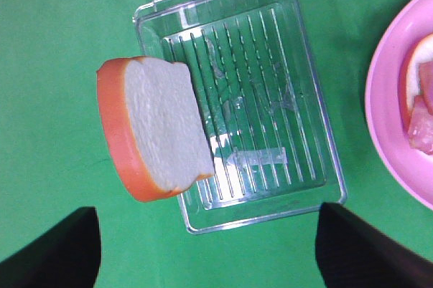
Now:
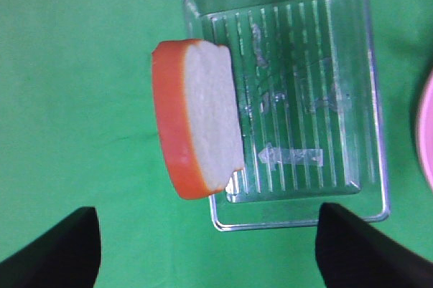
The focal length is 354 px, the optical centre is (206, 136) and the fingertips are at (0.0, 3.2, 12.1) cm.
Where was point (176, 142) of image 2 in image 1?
[122, 148]
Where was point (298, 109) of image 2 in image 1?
[258, 112]
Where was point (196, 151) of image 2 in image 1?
[142, 153]
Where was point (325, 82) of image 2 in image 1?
[279, 84]
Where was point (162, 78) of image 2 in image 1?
[105, 91]
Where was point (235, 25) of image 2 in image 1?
[191, 43]
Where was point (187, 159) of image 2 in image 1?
[133, 162]
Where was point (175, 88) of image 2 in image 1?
[116, 99]
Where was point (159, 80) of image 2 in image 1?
[103, 94]
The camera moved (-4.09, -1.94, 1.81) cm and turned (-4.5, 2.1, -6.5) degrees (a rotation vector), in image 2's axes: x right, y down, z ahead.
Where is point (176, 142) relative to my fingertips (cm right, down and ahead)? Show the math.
Match in image 1: (122, 148)
Lens distortion: small
With the camera's turn undone = (122, 148) rotated by (4.5, -2.1, 6.5) degrees = (109, 110)
Disparity in x = 109 - 176 = -67 px
Pixels from centre = 109 - 206 = -97 px
Depth = (focal length · move right - pixels from centre · move ahead) / disparity = (354 · (-4.09) - (-97) · 1.81) / (-67) = (-1447.86 - (-175.57)) / (-67) = -1272.29 / (-67) = 19.0 cm
Right of the camera = (x - centre x) · depth / focal length = (176 - 206) · 19.0 / 354 = -1.6 cm
Down from the camera = (y - centre y) · depth / focal length = (142 - 136) · 19.0 / 354 = 0.3 cm
From the fingertips = (right, down, depth) - fingertips = (-1.6, 0.3, 19.0) - (0.0, 3.2, 12.1) = (-1.6, -2.9, 6.9) cm
If I closed now, would that point be between the fingertips? no
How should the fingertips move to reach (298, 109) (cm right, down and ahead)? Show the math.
Match in image 1: (258, 112)
Lens distortion: small
With the camera's turn undone = (258, 112) rotated by (4.5, -2.1, 6.5) degrees = (249, 89)
Disparity in x = 249 - 298 = -49 px
Pixels from centre = 249 - 206 = 43 px
Depth = (focal length · move right - pixels from centre · move ahead) / disparity = (354 · (-4.09) - 43 · 1.81) / (-49) = (-1447.86 - 77.83) / (-49) = -1525.69 / (-49) = 31.1 cm
Right of the camera = (x - centre x) · depth / focal length = (298 - 206) · 31.1 / 354 = 8.1 cm
Down from the camera = (y - centre y) · depth / focal length = (109 - 136) · 31.1 / 354 = -2.4 cm
From the fingertips = (right, down, depth) - fingertips = (8.1, -2.4, 31.1) - (0.0, 3.2, 12.1) = (8.1, -5.6, 19.0) cm
If I closed now, would that point be between the fingertips? no
